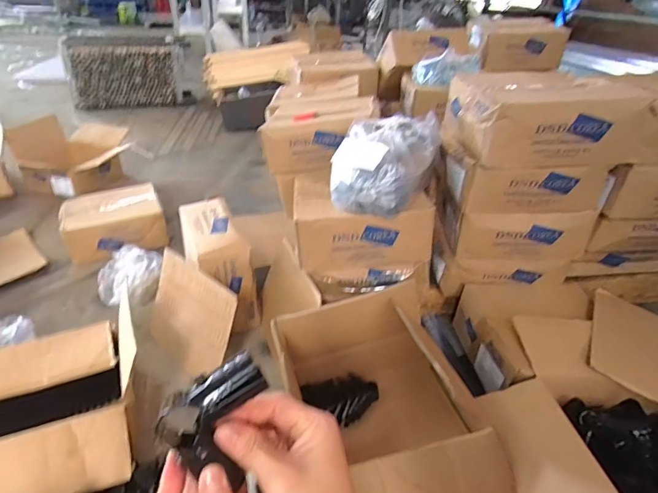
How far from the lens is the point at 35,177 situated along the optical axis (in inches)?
76.88

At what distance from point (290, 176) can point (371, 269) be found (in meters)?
0.384

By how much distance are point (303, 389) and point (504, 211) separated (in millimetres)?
623

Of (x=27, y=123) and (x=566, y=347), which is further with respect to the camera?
(x=27, y=123)

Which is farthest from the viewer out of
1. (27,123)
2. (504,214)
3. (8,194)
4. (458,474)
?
(27,123)

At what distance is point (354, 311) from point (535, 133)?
0.527 m

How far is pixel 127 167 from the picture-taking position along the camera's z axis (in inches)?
87.36

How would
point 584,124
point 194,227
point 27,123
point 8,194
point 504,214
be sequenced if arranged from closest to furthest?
point 584,124 < point 504,214 < point 194,227 < point 8,194 < point 27,123

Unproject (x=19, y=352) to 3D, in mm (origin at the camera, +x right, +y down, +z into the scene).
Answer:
(-701, 240, 929)

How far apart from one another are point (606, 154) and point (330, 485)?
97.3cm

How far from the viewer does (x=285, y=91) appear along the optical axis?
5.570 feet

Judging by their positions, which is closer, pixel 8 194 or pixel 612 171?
pixel 612 171

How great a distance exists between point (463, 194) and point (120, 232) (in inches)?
45.89

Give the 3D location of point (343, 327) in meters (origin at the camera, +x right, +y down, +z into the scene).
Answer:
(0.033, 0.183, 0.924)

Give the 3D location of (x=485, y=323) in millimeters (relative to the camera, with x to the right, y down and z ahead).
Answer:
(359, 177, 942)

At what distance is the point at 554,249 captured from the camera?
1.016 m

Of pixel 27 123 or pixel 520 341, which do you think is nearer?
pixel 520 341

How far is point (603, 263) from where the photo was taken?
112.2cm

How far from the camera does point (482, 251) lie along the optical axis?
1.007 meters

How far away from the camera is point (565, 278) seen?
1.144 meters

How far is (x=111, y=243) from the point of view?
4.693ft

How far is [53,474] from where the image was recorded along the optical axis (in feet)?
2.414

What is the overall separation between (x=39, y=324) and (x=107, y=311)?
18.3 cm
